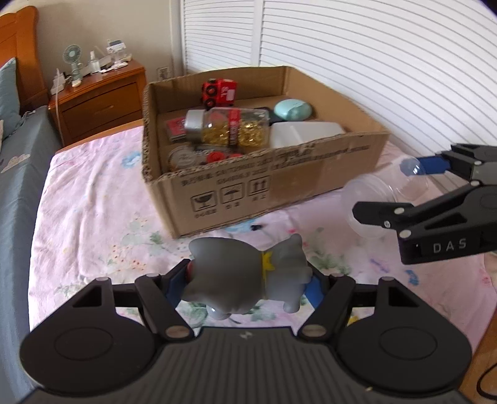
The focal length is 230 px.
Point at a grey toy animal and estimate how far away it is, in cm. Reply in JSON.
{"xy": [230, 275], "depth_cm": 11.9}
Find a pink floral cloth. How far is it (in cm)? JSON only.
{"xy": [99, 225], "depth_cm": 21.6}
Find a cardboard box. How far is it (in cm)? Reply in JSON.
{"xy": [194, 199], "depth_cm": 17.8}
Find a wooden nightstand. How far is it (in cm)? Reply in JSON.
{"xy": [106, 101], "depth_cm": 82.0}
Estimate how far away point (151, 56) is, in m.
1.111
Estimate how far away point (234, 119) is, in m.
0.239
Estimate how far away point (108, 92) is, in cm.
79.7
